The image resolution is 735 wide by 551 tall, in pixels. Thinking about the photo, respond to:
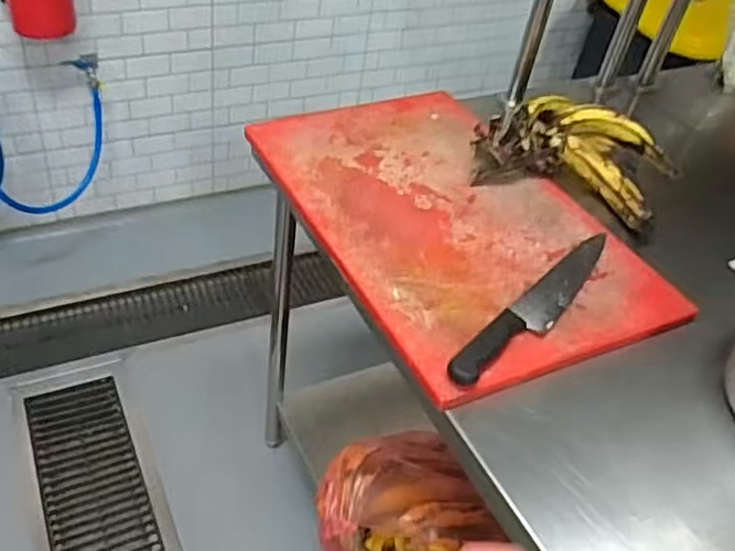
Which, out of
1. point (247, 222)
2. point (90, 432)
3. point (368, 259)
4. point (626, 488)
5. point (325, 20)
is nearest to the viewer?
point (626, 488)

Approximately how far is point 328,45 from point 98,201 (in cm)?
87.5

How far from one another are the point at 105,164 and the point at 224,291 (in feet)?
1.720

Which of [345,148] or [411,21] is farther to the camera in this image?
[411,21]

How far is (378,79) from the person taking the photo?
2.363 m

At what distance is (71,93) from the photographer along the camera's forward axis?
5.973 ft

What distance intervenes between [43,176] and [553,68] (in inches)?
76.33

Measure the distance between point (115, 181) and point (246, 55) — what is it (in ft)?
1.823

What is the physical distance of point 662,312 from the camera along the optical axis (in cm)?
88.8

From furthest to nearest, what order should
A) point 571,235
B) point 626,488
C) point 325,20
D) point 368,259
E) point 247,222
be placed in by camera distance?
point 247,222
point 325,20
point 571,235
point 368,259
point 626,488

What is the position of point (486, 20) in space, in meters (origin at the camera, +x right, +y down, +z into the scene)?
(0.400, -0.871, 2.407)

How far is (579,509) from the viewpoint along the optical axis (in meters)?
0.684

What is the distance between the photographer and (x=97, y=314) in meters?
1.953

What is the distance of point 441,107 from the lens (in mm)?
1214

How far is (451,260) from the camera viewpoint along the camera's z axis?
903 millimetres

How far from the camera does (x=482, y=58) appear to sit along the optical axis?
2.515 m

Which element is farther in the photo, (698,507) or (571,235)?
(571,235)

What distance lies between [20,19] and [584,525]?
163.8 centimetres

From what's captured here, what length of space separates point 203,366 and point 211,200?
81.9cm

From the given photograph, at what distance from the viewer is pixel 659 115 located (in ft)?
5.546

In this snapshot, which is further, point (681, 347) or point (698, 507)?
point (681, 347)

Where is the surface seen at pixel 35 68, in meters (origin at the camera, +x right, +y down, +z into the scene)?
(-0.879, -0.549, 1.745)

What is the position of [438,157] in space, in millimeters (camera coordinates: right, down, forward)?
(108, -186, 1095)
